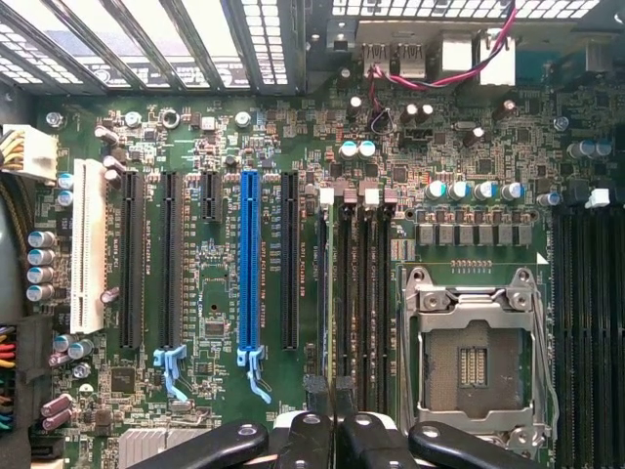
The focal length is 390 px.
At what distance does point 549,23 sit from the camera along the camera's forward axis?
0.174 metres

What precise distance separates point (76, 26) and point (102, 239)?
0.100 meters

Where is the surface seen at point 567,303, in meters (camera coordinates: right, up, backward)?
(0.137, -0.035, -0.204)

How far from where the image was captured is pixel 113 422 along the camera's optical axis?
0.658 ft

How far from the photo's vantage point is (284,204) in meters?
0.198

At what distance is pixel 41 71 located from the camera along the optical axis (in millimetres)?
181

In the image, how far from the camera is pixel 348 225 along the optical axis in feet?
0.666

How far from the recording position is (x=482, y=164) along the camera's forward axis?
20.8 centimetres

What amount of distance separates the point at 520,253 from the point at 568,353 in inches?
2.30

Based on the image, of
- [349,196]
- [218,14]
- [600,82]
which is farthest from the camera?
[600,82]

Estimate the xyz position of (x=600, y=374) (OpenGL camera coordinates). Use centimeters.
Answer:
(15.3, -7.2, -20.2)

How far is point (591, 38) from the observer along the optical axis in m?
0.183

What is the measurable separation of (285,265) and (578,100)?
0.606 ft

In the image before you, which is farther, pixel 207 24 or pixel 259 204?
pixel 259 204

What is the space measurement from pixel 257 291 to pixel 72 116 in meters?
0.138

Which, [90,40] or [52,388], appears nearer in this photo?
[90,40]

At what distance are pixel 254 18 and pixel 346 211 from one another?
0.095 m

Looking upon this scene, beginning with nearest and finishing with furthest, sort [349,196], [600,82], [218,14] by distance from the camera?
[218,14], [349,196], [600,82]

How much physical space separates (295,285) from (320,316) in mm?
21

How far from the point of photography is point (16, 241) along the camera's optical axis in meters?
0.198

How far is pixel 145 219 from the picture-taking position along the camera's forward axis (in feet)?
0.670

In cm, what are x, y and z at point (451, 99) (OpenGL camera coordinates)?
(7.6, 7.6, -20.8)

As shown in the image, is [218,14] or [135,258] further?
[135,258]
